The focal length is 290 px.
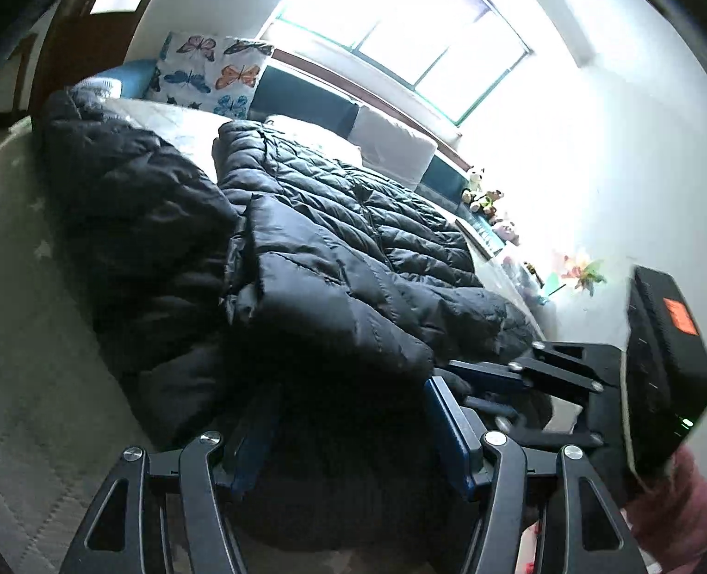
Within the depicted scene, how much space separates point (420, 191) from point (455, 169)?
39.4 centimetres

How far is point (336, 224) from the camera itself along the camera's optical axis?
0.31 meters

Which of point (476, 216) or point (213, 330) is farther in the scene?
point (476, 216)

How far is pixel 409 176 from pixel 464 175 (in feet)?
2.12

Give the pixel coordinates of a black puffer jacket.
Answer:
(334, 245)

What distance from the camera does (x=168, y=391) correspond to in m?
0.12

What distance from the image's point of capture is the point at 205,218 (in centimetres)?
16.3

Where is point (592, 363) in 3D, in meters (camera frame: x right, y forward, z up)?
(0.200, 0.168, -0.060)

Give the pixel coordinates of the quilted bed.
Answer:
[38,393]

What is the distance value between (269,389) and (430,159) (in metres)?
2.14

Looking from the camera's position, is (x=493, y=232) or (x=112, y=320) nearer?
(x=112, y=320)

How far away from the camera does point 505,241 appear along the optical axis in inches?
76.96

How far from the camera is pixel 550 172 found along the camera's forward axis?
5.717 feet

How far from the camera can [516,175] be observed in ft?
6.76

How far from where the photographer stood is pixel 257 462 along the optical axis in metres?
0.08

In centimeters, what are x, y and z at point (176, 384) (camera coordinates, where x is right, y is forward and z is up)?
(-9.4, 12.3, -5.0)

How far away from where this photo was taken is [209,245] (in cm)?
16.5

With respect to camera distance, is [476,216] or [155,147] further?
[476,216]

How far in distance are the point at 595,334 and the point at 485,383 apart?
78.27 inches
